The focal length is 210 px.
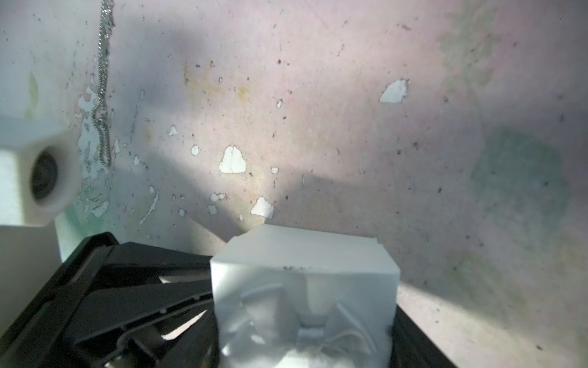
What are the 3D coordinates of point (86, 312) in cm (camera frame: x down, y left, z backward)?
(5.2, 9.6, -9.4)

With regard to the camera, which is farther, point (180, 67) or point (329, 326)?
point (180, 67)

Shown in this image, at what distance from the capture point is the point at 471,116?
0.299ft

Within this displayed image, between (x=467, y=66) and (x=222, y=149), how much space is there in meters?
0.136

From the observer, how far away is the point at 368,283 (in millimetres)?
68

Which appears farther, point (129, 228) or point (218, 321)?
point (129, 228)

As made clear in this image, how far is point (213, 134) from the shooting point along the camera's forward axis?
5.54 inches

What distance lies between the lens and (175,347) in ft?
0.222

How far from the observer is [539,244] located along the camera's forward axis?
90 millimetres

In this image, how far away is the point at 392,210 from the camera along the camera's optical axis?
4.27 inches

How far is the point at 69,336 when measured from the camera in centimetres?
8.6

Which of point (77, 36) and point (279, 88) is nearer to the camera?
point (279, 88)

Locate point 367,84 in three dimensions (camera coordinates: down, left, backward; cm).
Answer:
(-4.9, -3.5, -10.3)

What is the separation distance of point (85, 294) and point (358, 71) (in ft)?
0.559

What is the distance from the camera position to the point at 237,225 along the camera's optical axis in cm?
14.6

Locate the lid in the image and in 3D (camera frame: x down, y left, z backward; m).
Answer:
[305,302], at (0.037, -0.003, -0.074)

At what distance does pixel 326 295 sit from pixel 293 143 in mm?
78

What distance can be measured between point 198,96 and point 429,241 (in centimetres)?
16.2
